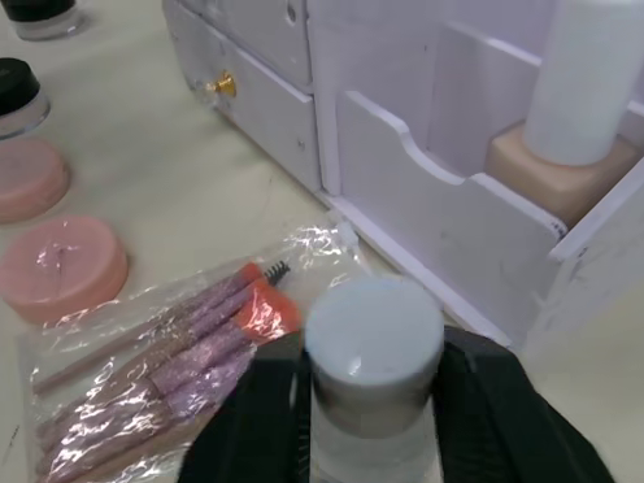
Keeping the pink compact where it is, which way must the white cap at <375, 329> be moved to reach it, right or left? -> left
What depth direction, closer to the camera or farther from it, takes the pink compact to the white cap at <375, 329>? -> closer
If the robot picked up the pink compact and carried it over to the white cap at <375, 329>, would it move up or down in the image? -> down
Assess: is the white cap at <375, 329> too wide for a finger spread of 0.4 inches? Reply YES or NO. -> YES
